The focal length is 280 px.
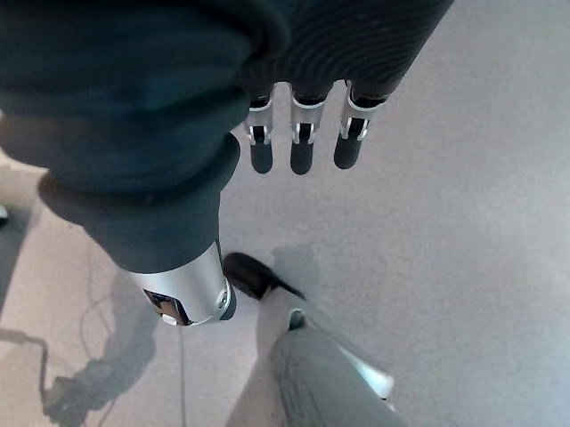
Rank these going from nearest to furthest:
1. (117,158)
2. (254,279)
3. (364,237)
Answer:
(117,158), (254,279), (364,237)

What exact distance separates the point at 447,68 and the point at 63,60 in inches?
33.69

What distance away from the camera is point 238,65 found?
7.0cm

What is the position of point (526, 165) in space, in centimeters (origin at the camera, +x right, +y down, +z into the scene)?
(57.4, -14.1, 63.4)

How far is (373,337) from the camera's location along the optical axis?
0.575 m

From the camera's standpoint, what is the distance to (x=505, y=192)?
0.624 meters

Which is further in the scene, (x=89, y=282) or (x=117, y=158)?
(x=89, y=282)

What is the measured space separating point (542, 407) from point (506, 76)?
73.7 centimetres

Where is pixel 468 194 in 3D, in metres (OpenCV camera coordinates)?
(0.432, -0.073, 0.624)

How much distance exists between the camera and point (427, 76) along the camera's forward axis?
0.678m

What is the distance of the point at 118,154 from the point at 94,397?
0.705m

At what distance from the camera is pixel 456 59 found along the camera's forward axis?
0.686 meters

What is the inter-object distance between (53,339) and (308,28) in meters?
0.757

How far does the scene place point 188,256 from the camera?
0.120 metres

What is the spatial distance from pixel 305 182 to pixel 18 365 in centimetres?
72.8

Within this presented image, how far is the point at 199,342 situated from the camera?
58.1 centimetres

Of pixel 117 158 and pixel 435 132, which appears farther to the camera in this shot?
pixel 435 132

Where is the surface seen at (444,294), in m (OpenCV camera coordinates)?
(0.358, 0.140, 0.587)

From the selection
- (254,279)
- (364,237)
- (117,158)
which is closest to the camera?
(117,158)

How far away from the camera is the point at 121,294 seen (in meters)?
0.601

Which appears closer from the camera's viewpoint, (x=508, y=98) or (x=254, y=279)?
(x=254, y=279)

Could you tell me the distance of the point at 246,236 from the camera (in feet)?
2.026

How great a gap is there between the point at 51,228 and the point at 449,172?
904 millimetres
